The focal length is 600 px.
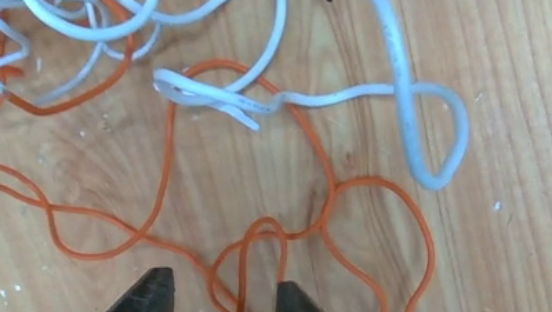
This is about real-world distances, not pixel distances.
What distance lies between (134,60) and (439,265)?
10.8cm

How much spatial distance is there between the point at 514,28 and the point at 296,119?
60 millimetres

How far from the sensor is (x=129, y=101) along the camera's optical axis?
0.597 ft

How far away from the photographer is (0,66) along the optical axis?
0.605ft

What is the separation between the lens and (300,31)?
0.167 metres

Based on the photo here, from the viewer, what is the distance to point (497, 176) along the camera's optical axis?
16.4cm

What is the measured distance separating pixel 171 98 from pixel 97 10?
0.033 metres

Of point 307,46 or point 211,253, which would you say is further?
point 211,253

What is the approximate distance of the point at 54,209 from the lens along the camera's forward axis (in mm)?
196

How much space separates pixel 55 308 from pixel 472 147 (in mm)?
150

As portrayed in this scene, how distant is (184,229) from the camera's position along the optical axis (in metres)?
0.188

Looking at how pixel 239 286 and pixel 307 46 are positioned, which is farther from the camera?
pixel 239 286

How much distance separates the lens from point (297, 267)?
18.2cm

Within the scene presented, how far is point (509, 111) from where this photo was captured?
16.0 cm

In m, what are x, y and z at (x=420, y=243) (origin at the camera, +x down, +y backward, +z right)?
(0.025, -0.173, 0.041)

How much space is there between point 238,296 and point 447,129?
0.081 metres

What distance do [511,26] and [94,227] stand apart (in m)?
0.137

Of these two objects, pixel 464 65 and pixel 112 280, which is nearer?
pixel 464 65

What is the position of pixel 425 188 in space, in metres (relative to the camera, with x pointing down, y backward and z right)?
(0.009, -0.167, 0.041)

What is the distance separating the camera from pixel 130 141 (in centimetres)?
18.5

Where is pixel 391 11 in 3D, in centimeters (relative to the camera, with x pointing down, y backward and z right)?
(-3.6, -15.8, 2.9)
